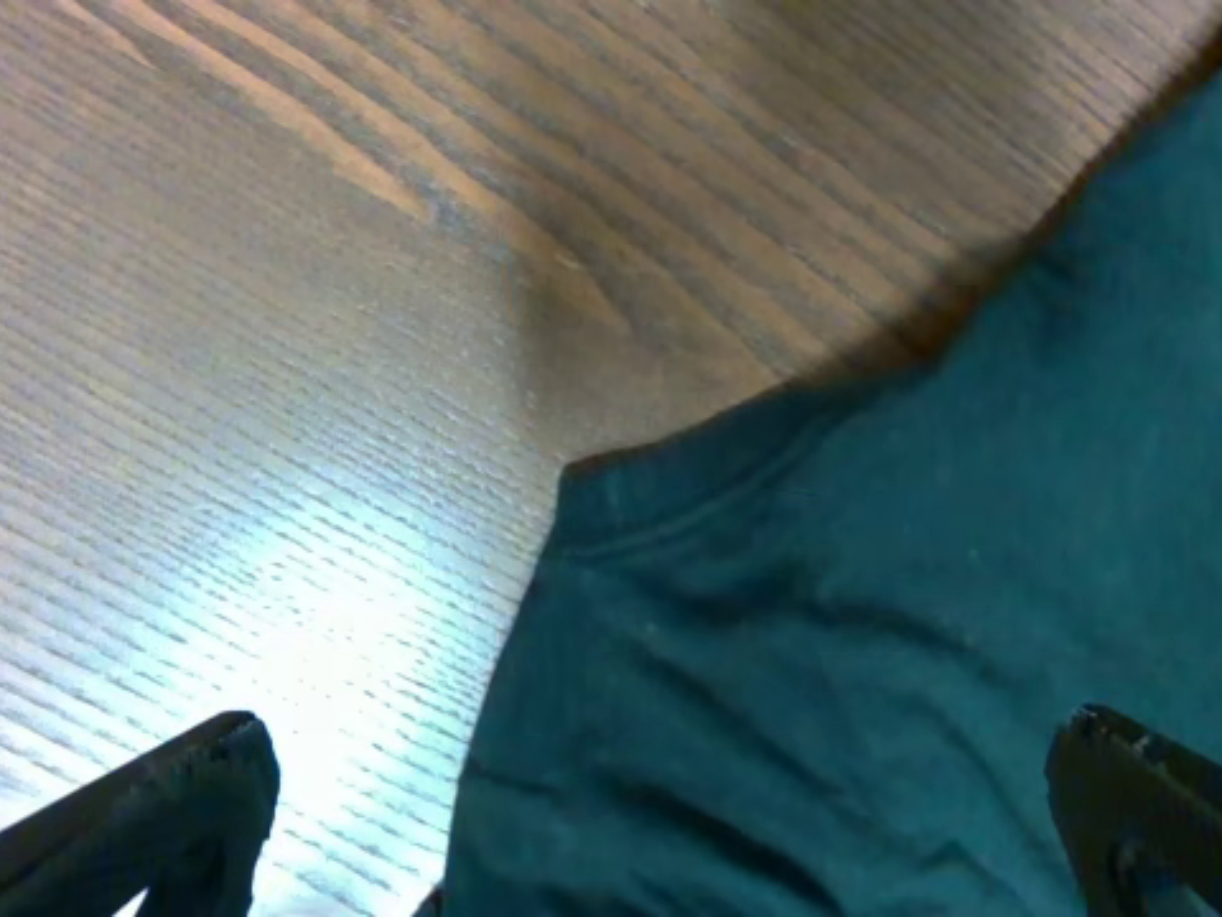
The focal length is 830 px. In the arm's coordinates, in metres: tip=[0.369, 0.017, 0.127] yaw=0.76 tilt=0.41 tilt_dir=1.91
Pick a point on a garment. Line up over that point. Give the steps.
Garment: pixel (1131, 513)
Where the gripper would land: (576, 539)
Gap right in the picture: about 0.171 m
Gap up in the picture: about 0.006 m
Picture right, in the arm's axes = (cos(yaw), sin(yaw)) = (cos(0.76), sin(0.76)) = (0.725, 0.689)
Picture up, in the arm's axes = (-sin(yaw), cos(yaw)) = (-0.689, 0.725)
Move = gap right * picture right + gap up * picture up = 0.171 * (0.725, 0.689) + 0.006 * (-0.689, 0.725) = (0.120, 0.122) m
Goal = tip + move = (0.369, 0.017) + (0.120, 0.122) = (0.489, 0.139) m
Distance to move = sqrt(0.120^2 + 0.122^2) = 0.171 m
Lined up before the move (within 0.02 m)? 0.171 >= 0.02, so no
